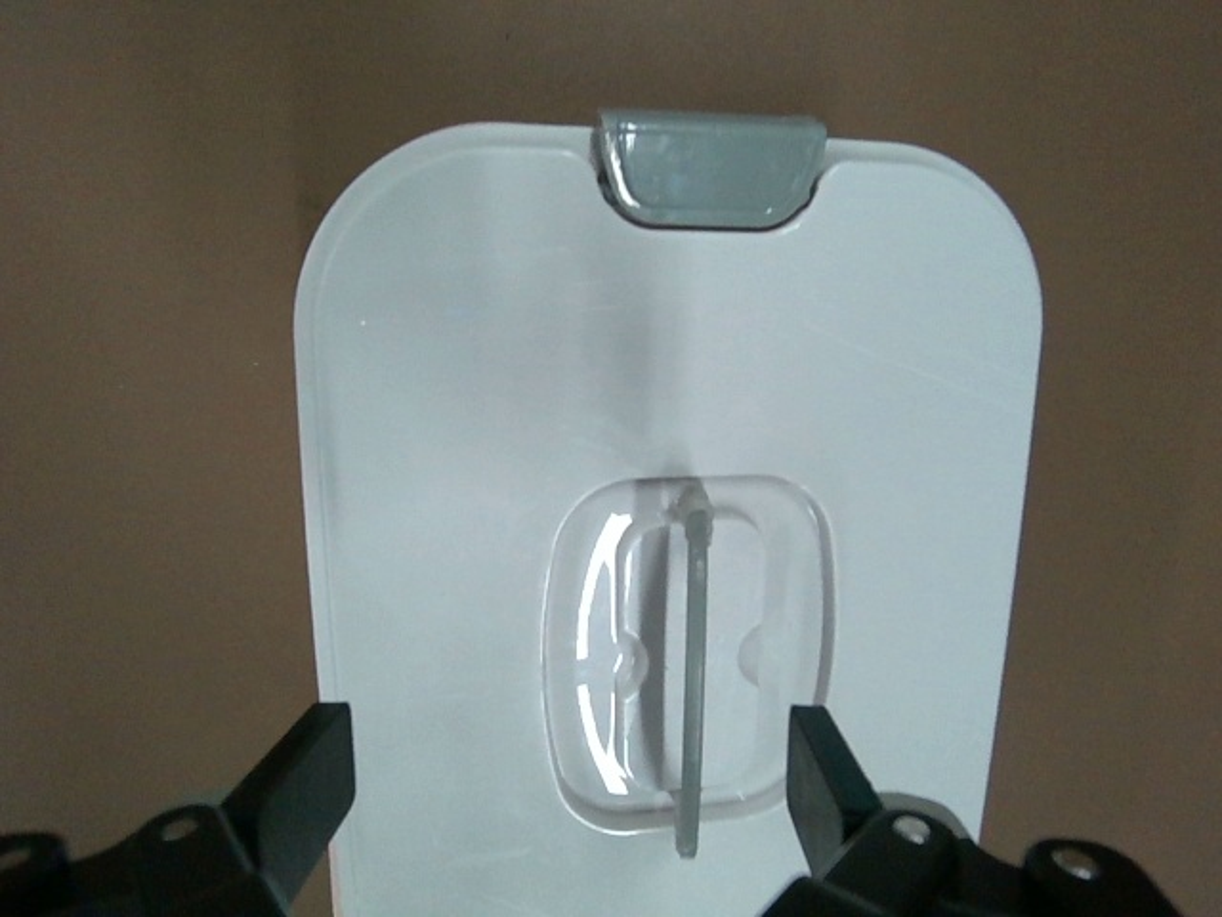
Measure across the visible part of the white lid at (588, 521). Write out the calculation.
True size ~ 23.4 cm
Endpoints: (306, 521), (1020, 521)
Size in the image = 1020 - 306 = 714 px
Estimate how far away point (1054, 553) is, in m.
0.424
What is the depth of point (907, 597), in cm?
25.4
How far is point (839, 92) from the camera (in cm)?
35.8
